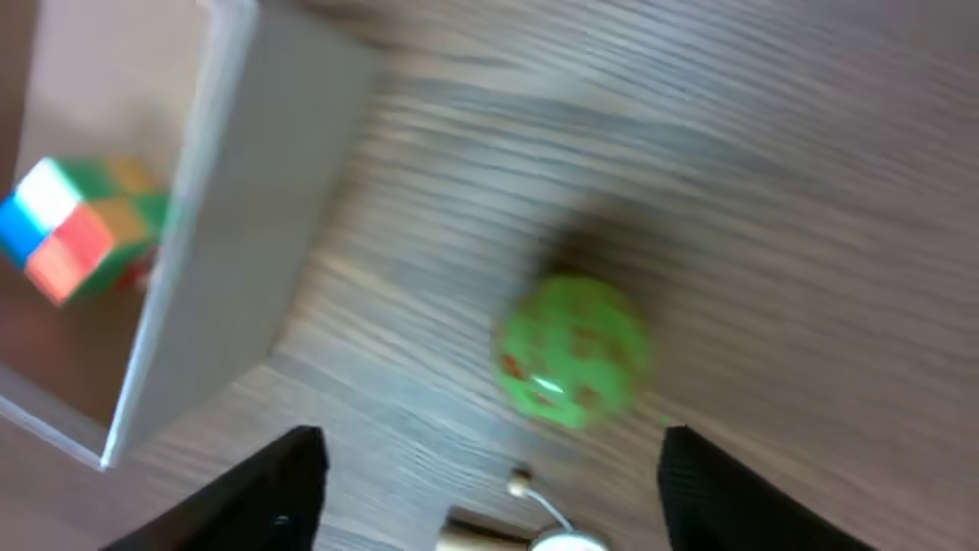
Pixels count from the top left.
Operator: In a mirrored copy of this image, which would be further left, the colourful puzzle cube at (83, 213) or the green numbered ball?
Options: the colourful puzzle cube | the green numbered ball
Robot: the green numbered ball
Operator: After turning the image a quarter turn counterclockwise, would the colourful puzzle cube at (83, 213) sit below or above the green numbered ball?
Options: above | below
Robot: below
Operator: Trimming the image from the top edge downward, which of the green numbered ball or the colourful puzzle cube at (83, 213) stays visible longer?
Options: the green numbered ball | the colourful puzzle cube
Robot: the green numbered ball
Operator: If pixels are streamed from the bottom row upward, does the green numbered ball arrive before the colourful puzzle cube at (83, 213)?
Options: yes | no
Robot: yes
